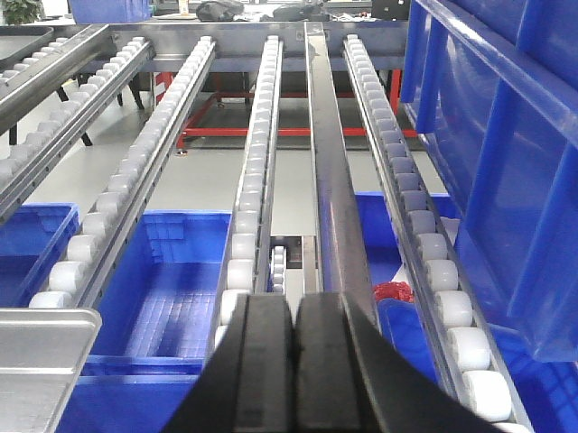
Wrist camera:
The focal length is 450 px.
Query: Camera-to-steel divider bar at (330, 162) range (cm)? Answer in a sentence.
Result: From the lens, the steel divider bar at (330, 162) is about 46.5cm away.
Query: which one closer to camera, pixel (468, 397) or pixel (442, 26)? Answer in a sentence.
Result: Of pixel (442, 26) and pixel (468, 397), the one nearer the lens is pixel (468, 397).
Query: Camera-to-pixel (513, 246) range (cm)? Answer in a sentence.
Result: The camera is separated from pixel (513, 246) by 35.3cm.
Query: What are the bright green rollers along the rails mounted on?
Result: The rollers are white, and they're mounted on metal rails.
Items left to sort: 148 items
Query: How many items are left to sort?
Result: There are 148 items left to sort.
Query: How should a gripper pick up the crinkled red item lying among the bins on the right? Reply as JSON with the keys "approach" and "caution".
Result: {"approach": "Reach down through the gap between the rails and pinch it gently", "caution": "Avoid hitting the metal rails or rollers on the way in and out"}
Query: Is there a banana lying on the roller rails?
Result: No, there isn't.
